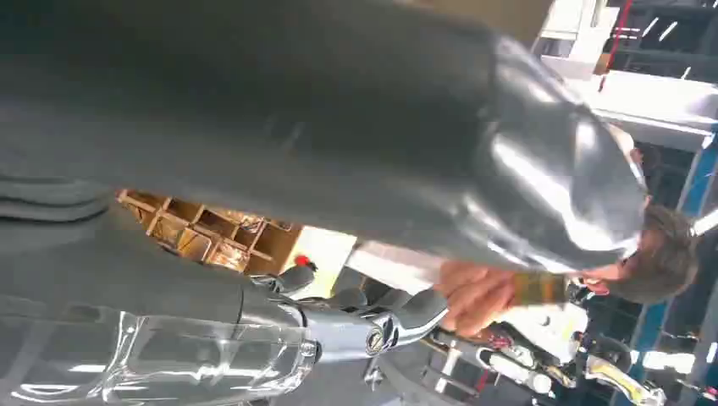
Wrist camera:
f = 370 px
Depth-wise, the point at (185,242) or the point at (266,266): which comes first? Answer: the point at (185,242)
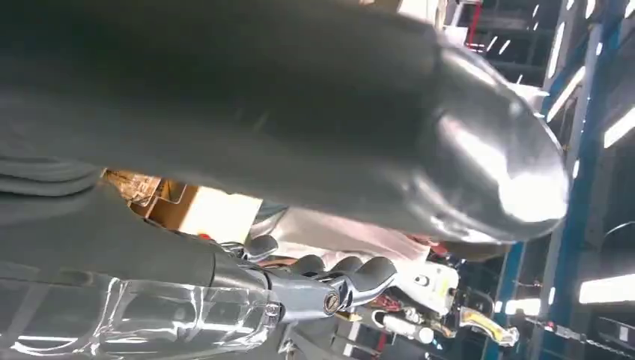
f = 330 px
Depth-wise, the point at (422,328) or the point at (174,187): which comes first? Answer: the point at (174,187)
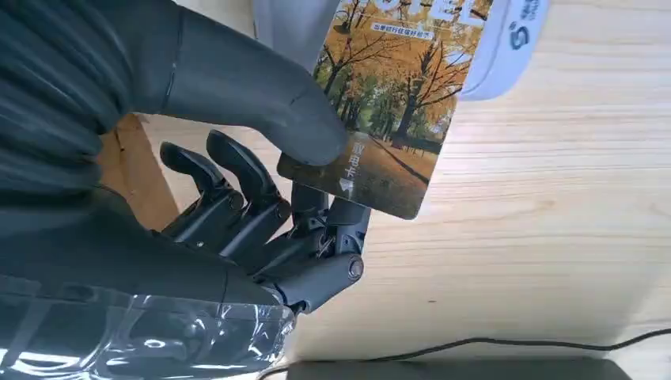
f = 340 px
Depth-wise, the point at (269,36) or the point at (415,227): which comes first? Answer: the point at (269,36)
